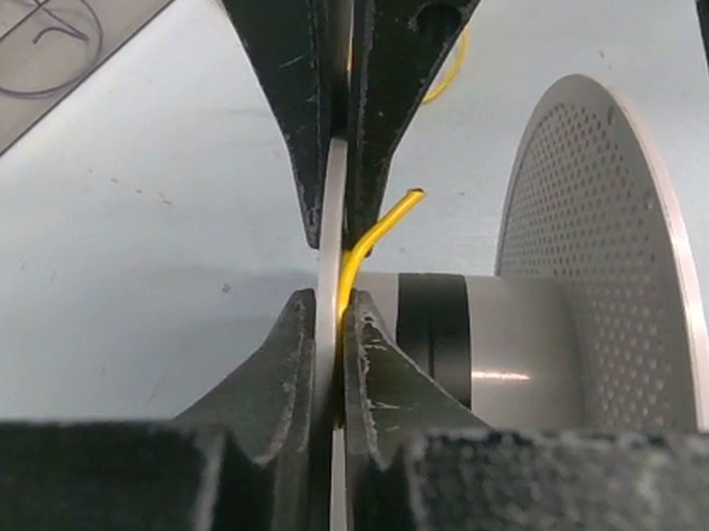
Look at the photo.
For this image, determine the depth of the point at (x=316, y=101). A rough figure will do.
Close to 0.12 metres.
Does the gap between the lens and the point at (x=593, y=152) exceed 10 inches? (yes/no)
No.
